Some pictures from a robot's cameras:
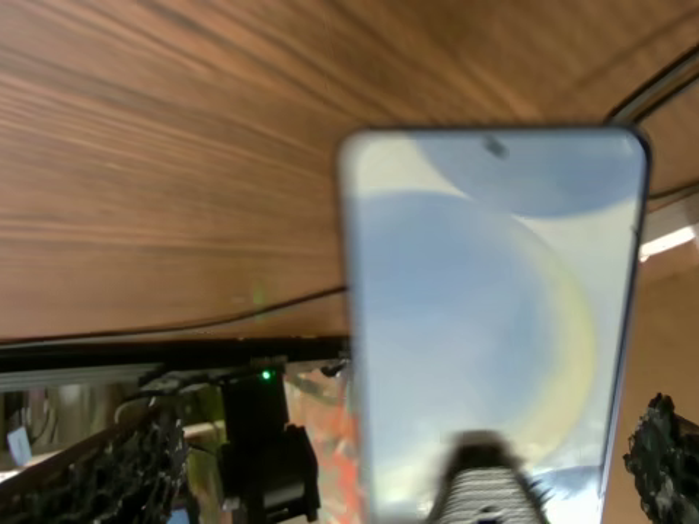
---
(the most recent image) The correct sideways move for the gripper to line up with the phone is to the right.
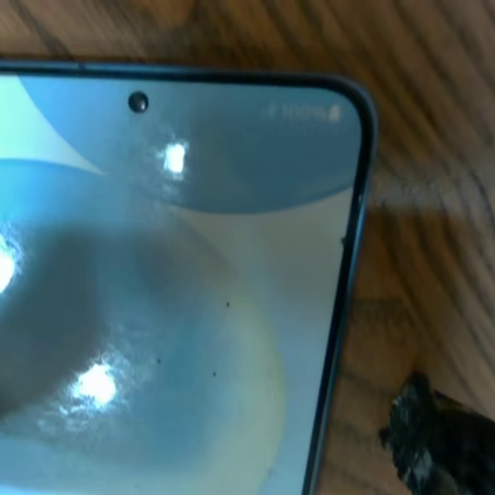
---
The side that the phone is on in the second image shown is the left.
